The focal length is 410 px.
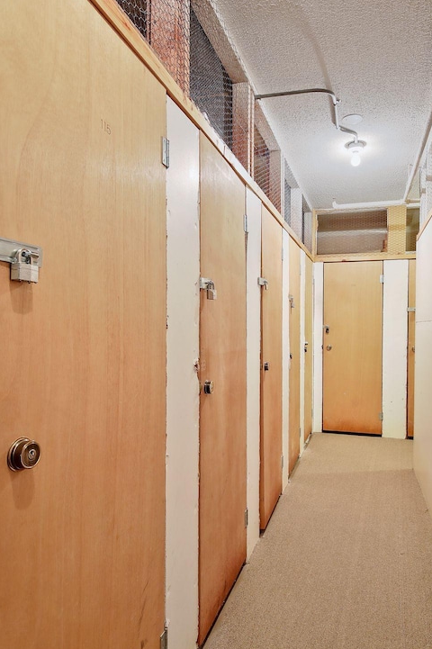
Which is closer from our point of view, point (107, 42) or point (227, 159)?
point (107, 42)

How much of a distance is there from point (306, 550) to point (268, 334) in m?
1.33

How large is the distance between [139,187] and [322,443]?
3.88 meters

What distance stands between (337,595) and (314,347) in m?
3.27

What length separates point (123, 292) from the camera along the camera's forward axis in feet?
3.75

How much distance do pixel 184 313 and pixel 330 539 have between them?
71.4 inches

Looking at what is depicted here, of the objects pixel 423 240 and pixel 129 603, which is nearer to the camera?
pixel 129 603

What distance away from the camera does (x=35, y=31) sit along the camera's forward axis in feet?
2.81

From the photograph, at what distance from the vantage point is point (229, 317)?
198 cm

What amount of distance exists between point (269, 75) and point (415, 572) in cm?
292

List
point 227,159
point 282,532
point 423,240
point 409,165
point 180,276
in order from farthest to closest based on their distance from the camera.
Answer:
1. point 409,165
2. point 423,240
3. point 282,532
4. point 227,159
5. point 180,276

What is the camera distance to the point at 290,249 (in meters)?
3.54

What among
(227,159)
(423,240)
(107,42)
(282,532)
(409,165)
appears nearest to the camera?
(107,42)

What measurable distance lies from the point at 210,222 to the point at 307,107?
1628 mm

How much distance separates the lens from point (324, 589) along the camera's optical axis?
1.97 m

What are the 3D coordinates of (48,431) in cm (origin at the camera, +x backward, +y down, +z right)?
(-88, 23, -35)

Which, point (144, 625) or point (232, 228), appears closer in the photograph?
point (144, 625)

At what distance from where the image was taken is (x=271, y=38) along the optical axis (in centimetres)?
216

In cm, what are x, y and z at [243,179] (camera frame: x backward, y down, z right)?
(-223, -78, 15)

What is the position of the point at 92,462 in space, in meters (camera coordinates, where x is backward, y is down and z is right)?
(-1.01, 0.34, -0.30)

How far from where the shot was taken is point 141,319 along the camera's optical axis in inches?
48.3

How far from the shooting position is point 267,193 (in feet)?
9.88

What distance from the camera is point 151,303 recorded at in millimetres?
1280
